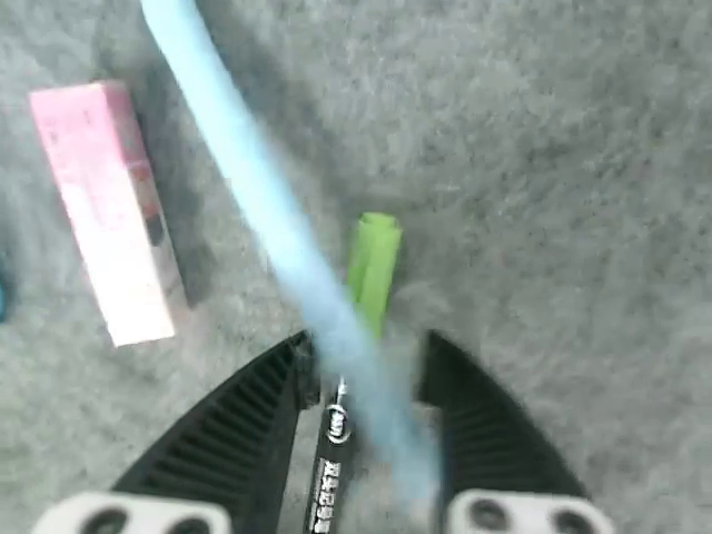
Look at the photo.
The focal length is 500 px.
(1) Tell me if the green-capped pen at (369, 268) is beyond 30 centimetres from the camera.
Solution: Nope.
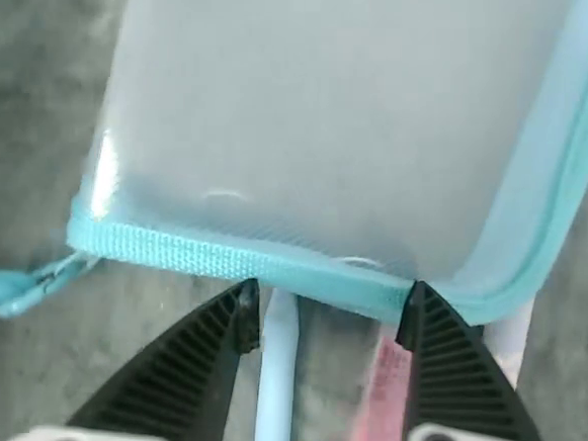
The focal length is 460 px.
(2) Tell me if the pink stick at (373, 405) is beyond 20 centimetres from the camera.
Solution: Nope.
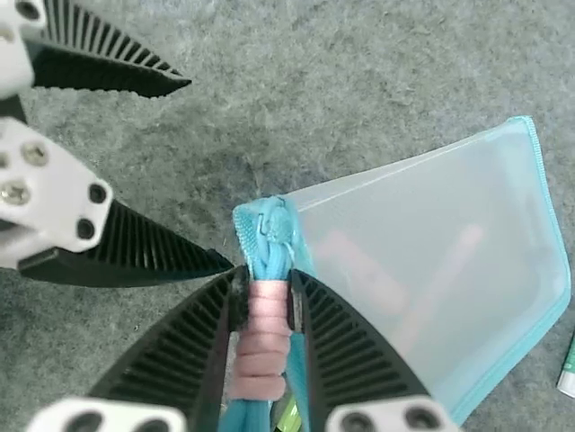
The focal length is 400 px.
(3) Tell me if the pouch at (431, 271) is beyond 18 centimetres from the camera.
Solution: Yep.
